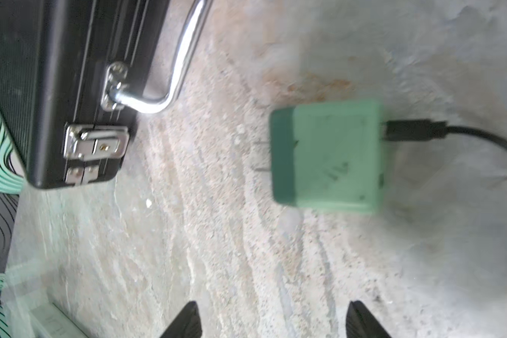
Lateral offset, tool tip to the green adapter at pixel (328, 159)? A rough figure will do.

1 in to the right, more or less.

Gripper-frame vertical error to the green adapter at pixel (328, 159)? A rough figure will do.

Should be 2 in up.

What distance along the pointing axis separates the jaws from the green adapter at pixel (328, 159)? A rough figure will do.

Around 1 in forward.

